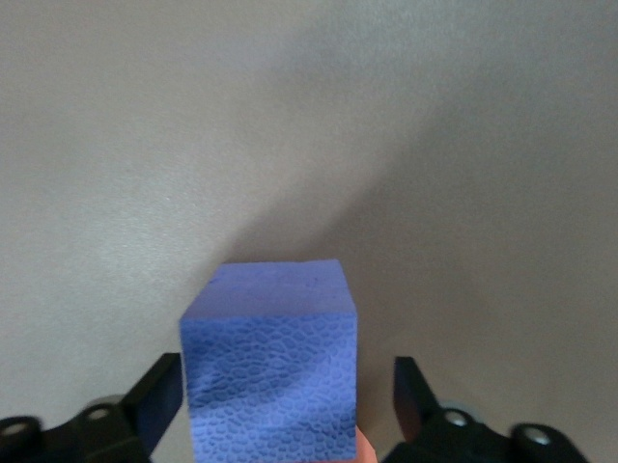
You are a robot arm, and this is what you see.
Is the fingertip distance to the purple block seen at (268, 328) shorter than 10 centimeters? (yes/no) Yes.
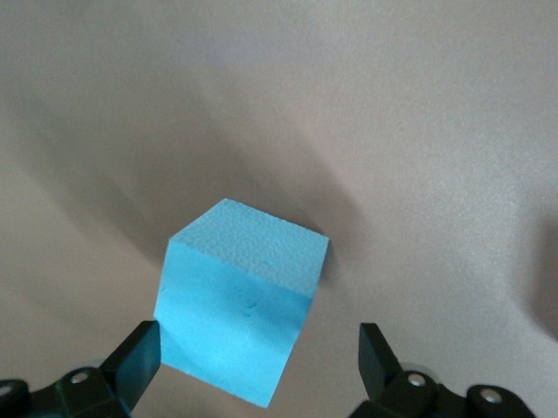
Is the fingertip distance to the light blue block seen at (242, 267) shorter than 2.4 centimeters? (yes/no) No.
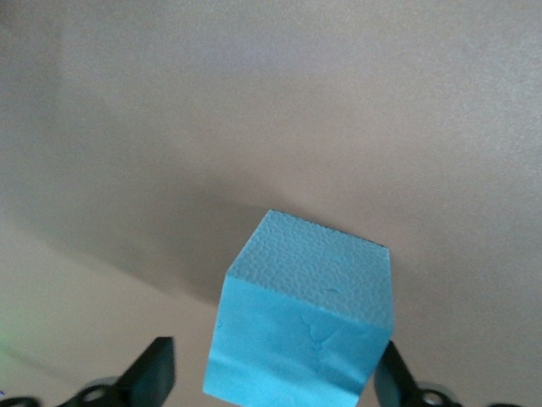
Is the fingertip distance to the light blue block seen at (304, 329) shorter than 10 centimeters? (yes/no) Yes.
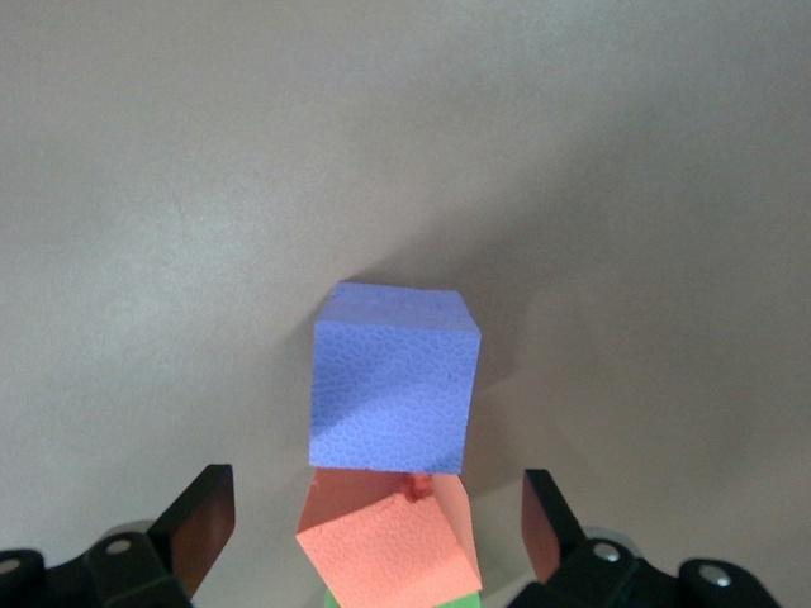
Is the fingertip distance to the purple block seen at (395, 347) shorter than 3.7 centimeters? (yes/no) No.
